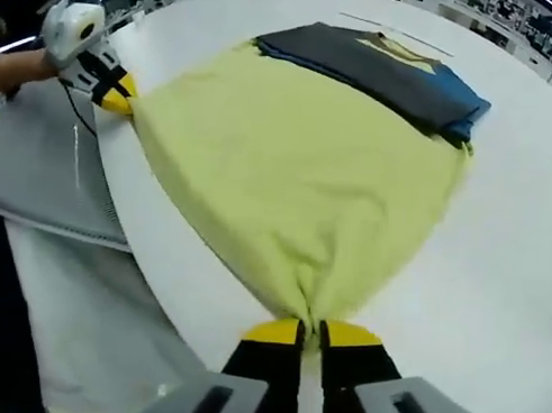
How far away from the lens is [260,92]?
232mm

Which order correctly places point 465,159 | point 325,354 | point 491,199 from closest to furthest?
point 325,354 < point 491,199 < point 465,159

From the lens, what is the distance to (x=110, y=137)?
242mm

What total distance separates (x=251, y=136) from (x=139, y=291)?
0.154 metres

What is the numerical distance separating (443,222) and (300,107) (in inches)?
6.21

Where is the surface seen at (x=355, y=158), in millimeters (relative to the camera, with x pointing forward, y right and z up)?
(168, 59, 36)

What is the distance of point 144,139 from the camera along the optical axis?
22.1cm

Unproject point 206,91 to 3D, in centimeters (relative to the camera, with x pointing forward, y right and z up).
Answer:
(24.9, -8.6, 13.5)

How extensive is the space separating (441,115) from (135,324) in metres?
0.336

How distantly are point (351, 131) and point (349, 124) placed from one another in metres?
0.011

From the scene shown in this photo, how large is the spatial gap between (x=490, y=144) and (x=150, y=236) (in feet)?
1.132

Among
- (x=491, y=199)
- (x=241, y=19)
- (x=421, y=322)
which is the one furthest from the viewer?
(x=241, y=19)

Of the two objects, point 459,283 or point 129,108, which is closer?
point 459,283

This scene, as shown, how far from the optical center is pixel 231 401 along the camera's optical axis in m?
0.047

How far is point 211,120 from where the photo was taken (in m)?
0.211

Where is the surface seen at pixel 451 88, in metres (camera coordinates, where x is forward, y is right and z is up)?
(0.219, 0.223, 0.159)

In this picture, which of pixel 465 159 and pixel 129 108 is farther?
pixel 129 108

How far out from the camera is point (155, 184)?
0.190 metres

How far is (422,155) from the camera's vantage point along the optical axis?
0.565ft

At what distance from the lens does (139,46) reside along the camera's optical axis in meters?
0.467

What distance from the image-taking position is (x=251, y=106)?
8.50 inches

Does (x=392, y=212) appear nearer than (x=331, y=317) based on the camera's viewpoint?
No

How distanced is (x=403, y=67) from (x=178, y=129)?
0.936 ft
